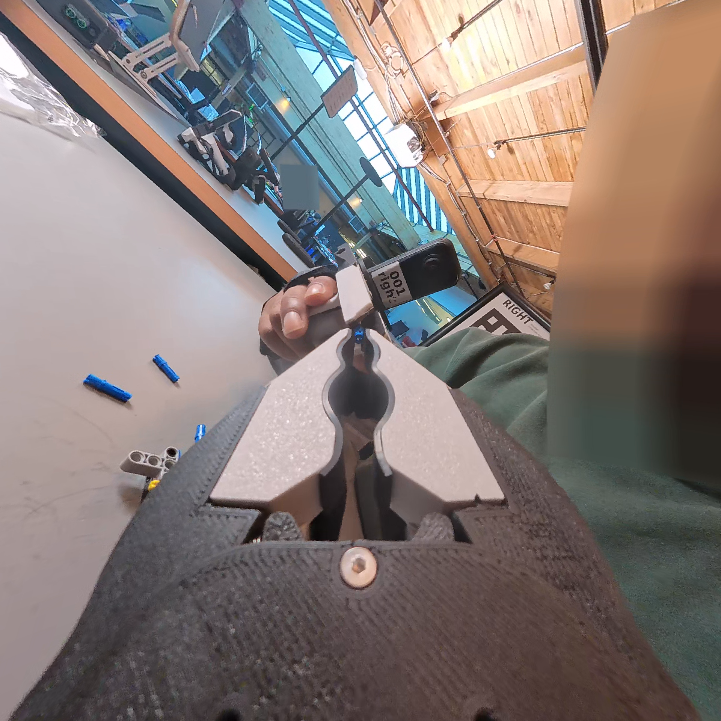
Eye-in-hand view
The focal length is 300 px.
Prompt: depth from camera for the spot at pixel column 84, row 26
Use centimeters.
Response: 52.6 centimeters

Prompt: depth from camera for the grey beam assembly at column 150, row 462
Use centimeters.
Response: 15.7 centimeters

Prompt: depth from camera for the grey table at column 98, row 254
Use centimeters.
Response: 26.4 centimeters

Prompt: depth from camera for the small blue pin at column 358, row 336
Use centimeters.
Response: 13.7 centimeters

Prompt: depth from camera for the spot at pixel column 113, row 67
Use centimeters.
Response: 63.9 centimeters

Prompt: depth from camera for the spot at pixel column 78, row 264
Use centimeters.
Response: 23.5 centimeters

